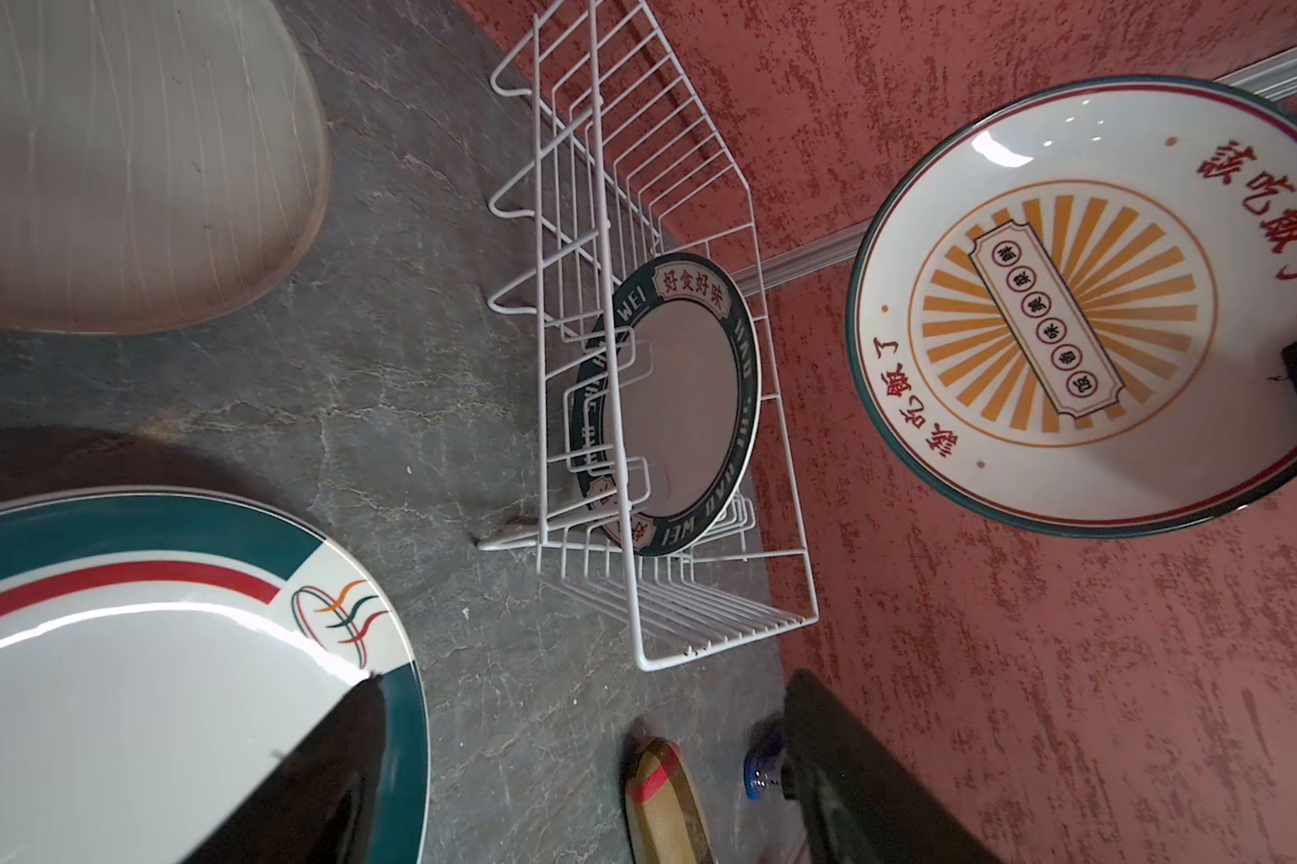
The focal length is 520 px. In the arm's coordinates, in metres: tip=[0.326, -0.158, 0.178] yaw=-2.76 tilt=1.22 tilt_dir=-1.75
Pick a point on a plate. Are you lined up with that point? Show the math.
Plate: pixel (1066, 309)
Spot straight below the gripper: (203, 691)
Error right in the image ≈ 0.226 m
Error up in the image ≈ 0.158 m
Image right, in the arm's axes = (cos(yaw), sin(yaw)) = (cos(-2.76), sin(-2.76)) = (-0.928, -0.372)
Image up, in the arm's axes = (-sin(yaw), cos(yaw)) = (0.372, -0.928)
Move = error right × image right + error up × image up = 0.226 × (-0.928, -0.372) + 0.158 × (0.372, -0.928) = (-0.151, -0.231) m
Goal = tip + move = (0.326, -0.158) + (-0.151, -0.231) = (0.175, -0.389) m
Distance to move = √((-0.151)² + (-0.231)²) = 0.276 m
Lined up (within 0.02 m)? 0.276 ≥ 0.02, so no
